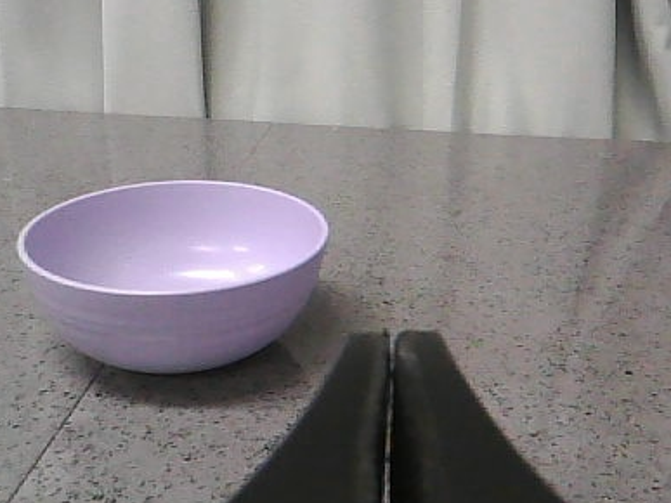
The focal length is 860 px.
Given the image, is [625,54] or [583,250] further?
[625,54]

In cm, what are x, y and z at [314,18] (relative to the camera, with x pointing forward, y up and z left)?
(77.9, 21.4, 2.0)

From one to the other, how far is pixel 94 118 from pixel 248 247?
0.41 meters

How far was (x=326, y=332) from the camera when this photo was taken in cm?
43.0

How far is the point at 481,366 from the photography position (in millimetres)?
403

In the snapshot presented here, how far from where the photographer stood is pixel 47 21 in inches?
31.38

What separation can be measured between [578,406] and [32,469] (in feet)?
0.72

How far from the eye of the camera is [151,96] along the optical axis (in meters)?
0.81

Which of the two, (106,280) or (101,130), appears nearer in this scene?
(106,280)

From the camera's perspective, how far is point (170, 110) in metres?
0.81

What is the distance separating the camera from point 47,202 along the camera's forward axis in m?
0.60

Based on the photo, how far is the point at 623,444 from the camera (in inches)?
13.75

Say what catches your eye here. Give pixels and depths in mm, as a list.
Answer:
- bowl [172, 273]: 447 mm

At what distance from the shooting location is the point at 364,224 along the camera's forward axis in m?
0.57

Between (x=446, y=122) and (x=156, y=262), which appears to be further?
(x=446, y=122)

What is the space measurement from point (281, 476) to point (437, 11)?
0.73 m

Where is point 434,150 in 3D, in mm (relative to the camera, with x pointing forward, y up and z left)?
(734, 87, -85)

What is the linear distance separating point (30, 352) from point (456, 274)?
228 mm
